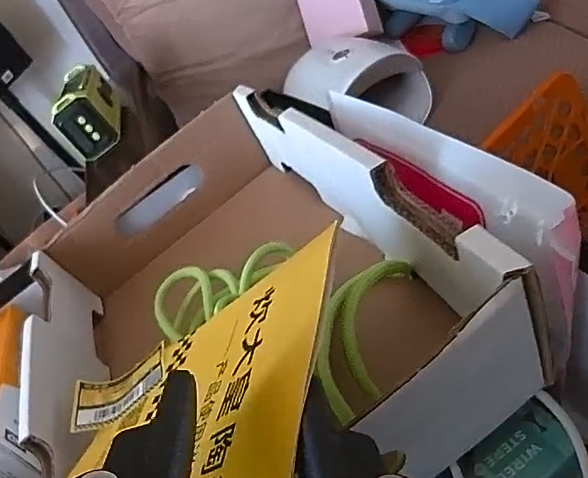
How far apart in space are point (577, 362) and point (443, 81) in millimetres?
563

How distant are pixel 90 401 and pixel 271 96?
21.5 cm

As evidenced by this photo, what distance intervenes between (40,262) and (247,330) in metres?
0.211

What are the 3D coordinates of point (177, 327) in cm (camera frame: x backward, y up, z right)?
(-26.0, -4.5, -5.9)

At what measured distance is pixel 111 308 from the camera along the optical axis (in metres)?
0.337

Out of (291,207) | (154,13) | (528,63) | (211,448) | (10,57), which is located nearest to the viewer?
(211,448)

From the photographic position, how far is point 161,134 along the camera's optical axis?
663 millimetres

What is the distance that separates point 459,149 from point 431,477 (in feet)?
0.391

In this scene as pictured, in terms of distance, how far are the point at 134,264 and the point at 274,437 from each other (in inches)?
10.43

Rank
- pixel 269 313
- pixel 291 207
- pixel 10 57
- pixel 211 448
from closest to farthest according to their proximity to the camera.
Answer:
pixel 211 448 → pixel 269 313 → pixel 291 207 → pixel 10 57

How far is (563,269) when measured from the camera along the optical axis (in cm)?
14.7

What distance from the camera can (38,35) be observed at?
3.327ft

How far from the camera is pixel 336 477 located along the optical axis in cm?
8.3

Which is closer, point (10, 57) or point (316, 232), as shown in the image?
point (316, 232)

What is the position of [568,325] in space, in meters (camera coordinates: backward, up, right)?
(-0.157, -0.028, 0.094)

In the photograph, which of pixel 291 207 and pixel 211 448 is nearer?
pixel 211 448

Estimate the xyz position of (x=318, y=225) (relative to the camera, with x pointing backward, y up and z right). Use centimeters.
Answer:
(-28.8, 0.8, 1.4)

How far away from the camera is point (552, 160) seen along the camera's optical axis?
0.534m

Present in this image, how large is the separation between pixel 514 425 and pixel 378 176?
0.104 m

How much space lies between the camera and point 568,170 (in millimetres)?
547

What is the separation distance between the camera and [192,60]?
2.650ft

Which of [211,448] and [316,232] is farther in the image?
[316,232]

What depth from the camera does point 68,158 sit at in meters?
1.064
